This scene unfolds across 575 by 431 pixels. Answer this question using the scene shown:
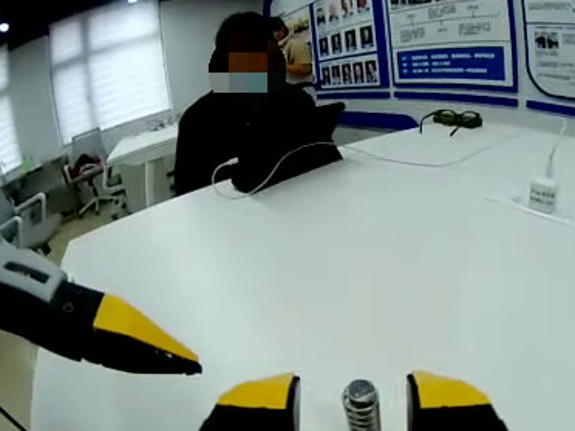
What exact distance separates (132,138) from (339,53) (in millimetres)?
2249

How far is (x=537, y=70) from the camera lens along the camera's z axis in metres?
1.449

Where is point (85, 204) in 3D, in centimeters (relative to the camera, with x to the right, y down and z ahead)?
(-280.1, -15.9, 384.3)

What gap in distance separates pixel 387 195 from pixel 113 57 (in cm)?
454.2

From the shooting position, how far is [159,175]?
2.526m

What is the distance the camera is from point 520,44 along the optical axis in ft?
4.843

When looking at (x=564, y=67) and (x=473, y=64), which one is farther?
(x=473, y=64)

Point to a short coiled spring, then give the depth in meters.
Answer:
[359, 416], 0.116 meters

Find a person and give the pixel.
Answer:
[251,127]

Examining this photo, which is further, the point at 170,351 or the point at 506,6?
the point at 506,6

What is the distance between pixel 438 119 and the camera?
2.982 ft

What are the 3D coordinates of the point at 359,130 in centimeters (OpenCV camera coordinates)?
(74.4, -91.3, 332.6)

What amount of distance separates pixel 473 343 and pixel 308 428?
0.402ft

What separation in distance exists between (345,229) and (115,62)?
4541mm

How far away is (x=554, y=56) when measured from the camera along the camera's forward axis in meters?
1.297

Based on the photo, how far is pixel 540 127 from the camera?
158.7 centimetres

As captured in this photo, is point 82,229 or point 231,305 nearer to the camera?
point 231,305

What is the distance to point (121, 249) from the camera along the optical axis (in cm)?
44.7

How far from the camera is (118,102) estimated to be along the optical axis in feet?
12.351
